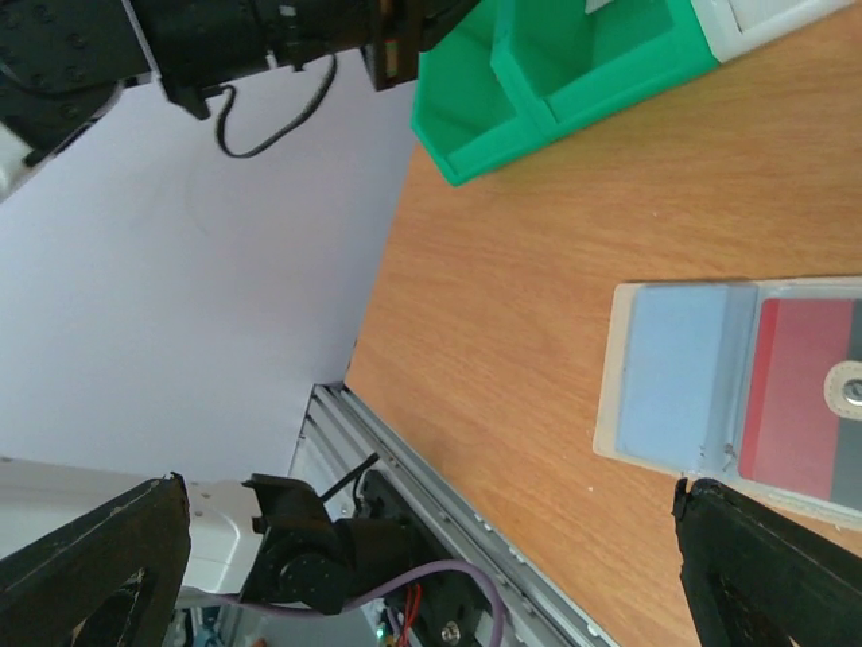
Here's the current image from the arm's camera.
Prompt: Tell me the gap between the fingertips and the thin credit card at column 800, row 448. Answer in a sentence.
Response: The gap from the gripper tips to the thin credit card at column 800, row 448 is around 209 millimeters.

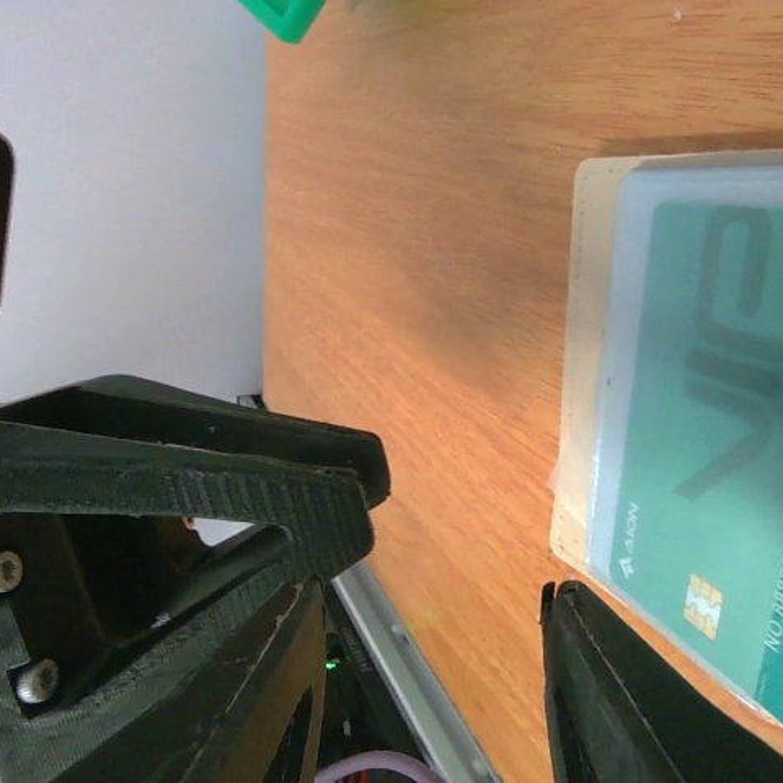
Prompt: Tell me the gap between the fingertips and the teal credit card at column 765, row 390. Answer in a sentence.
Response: The gap from the gripper tips to the teal credit card at column 765, row 390 is around 68 millimeters.

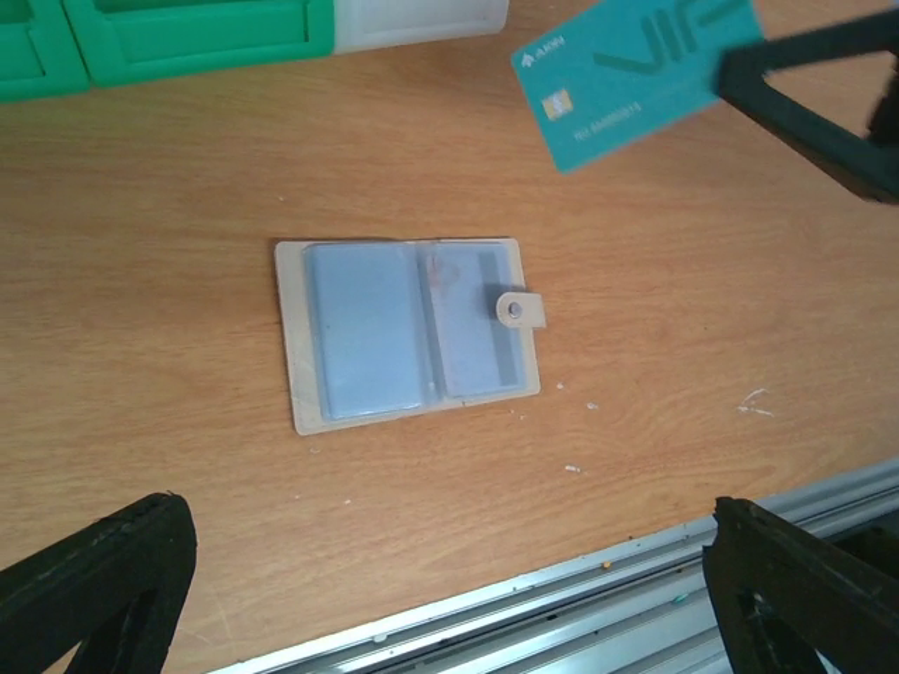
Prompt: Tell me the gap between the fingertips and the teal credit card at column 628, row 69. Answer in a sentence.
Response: The gap from the gripper tips to the teal credit card at column 628, row 69 is around 191 millimeters.

